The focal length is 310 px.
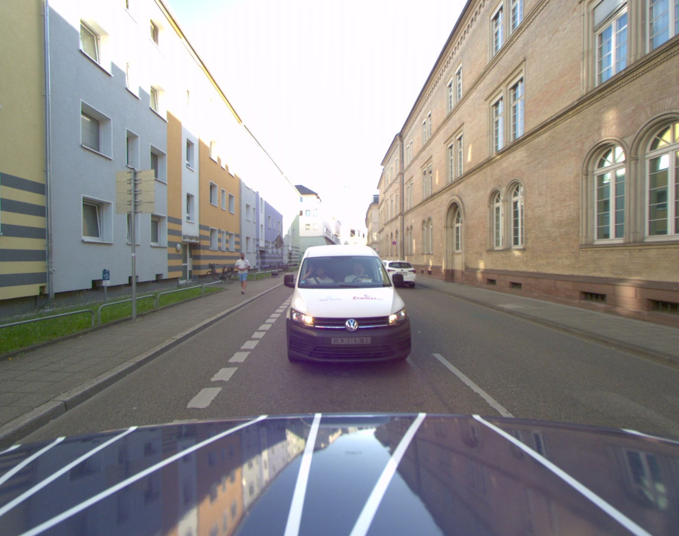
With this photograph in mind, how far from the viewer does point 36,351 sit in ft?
15.5

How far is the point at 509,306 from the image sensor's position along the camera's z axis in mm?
10618

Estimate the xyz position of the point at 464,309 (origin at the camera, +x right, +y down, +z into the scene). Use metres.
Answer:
(4.11, 1.38, 10.64)

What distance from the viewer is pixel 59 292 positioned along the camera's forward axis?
7718 mm

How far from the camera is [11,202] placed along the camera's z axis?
253 inches

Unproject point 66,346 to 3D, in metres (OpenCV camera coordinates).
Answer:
(-4.80, 1.38, 5.10)

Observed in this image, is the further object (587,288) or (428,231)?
(428,231)

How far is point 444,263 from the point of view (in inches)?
787

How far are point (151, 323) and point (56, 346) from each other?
87.4 inches

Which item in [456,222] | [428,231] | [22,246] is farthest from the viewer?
[428,231]

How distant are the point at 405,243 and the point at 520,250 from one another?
1876cm

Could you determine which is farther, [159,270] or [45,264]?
[159,270]

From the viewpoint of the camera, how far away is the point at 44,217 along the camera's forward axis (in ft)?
23.4

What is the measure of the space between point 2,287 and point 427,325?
31.8 ft

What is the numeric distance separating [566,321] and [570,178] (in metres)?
4.41

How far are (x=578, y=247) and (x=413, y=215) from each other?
19.0m

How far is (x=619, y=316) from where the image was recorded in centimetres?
800

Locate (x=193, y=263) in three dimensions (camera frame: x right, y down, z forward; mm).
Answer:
(-8105, -248, 16385)

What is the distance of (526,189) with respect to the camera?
1170cm

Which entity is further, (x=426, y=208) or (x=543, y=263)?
(x=426, y=208)

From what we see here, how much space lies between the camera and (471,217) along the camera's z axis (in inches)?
642

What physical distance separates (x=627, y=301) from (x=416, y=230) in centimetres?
1955

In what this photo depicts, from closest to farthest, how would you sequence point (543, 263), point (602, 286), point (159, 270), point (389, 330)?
point (389, 330) < point (602, 286) < point (543, 263) < point (159, 270)
